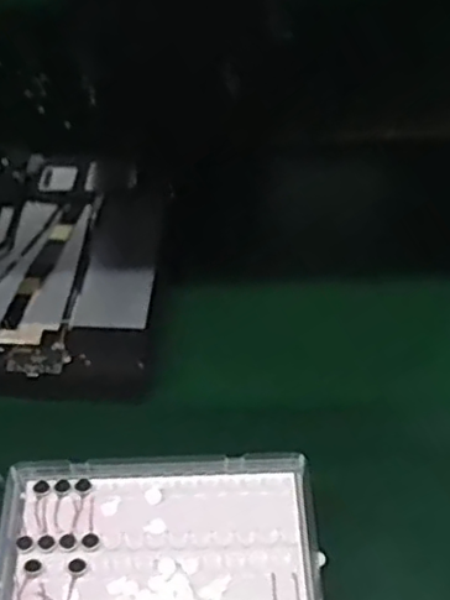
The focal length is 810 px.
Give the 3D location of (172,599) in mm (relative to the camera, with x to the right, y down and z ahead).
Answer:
(-26, 152, 395)

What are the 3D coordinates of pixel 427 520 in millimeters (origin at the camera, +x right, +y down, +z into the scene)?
(118, 128, 466)

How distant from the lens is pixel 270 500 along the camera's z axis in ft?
1.436

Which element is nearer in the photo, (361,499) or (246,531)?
(246,531)

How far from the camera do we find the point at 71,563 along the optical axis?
0.410 m

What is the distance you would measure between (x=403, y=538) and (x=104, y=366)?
0.220m

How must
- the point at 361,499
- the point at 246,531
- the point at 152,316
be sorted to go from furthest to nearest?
the point at 152,316
the point at 361,499
the point at 246,531

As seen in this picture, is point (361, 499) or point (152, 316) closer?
point (361, 499)

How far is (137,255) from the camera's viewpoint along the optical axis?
0.616 metres

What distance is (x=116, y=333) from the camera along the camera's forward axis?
556 millimetres

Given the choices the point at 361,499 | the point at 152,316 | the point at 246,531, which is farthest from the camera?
the point at 152,316

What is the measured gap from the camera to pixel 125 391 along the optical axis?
523 mm

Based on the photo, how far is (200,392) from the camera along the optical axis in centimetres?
52.7

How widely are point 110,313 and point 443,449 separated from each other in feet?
0.784

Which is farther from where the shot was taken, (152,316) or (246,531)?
(152,316)

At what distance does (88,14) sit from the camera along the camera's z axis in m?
0.674

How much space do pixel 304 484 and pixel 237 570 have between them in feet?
0.210

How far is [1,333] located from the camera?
1.832 feet

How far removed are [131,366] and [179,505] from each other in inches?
4.96

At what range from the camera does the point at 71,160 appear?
70.2 cm

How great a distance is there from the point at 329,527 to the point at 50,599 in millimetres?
169

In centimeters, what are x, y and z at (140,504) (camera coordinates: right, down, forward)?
(-4.7, 11.3, 43.8)

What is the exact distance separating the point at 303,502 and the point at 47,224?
0.320 m
